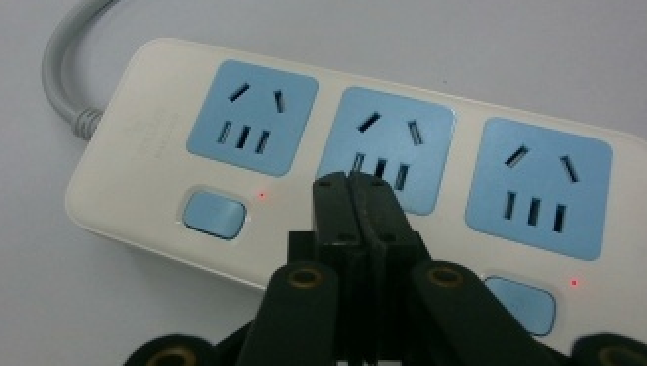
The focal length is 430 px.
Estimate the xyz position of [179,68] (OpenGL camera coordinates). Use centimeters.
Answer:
(-4.8, 3.8, -14.2)

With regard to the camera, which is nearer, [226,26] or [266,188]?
[266,188]

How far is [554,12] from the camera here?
6.68 inches

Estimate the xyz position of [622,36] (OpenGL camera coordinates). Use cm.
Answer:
(11.3, 5.5, -16.4)

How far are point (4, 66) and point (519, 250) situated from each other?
0.220 metres

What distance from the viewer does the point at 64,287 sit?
15.2 cm

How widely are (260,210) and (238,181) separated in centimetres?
1.2

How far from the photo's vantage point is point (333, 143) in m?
0.126

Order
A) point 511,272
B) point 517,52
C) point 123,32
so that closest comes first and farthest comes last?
point 511,272, point 517,52, point 123,32

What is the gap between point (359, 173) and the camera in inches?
4.75

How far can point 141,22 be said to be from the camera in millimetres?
188

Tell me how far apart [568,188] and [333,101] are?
0.228 ft

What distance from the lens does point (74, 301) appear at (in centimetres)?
15.0

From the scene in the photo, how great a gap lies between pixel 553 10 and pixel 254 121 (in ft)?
0.420

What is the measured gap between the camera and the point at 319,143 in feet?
0.417

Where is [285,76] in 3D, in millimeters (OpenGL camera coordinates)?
(-12, 34, -135)

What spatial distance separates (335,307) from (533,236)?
0.072 m

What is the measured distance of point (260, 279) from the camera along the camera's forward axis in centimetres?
11.7

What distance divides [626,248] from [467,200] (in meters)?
0.040

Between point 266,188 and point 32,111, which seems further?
point 32,111

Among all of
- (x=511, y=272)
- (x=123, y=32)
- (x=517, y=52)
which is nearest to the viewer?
(x=511, y=272)

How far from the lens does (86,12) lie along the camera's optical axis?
0.188 metres

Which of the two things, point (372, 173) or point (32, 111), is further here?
point (32, 111)
